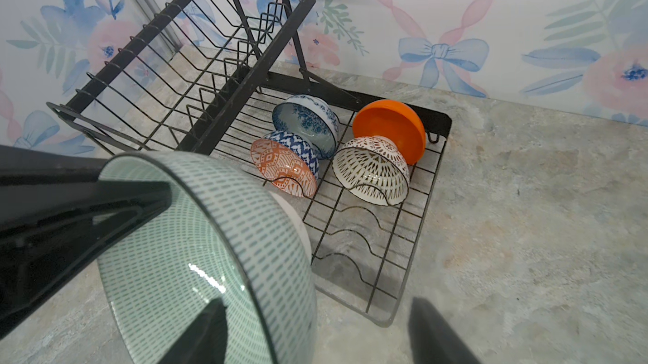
> The gripper must shift which way to line up with the white lattice bowl near (369,166), left or right?
right
> how much left or right till im lined up with the blue-patterned bowl near (309,108)
Answer in cm. Positive means right.
-0.8
> How much approach distance remains between the fingertips and the white lattice bowl near (369,166), in cm?
34.4
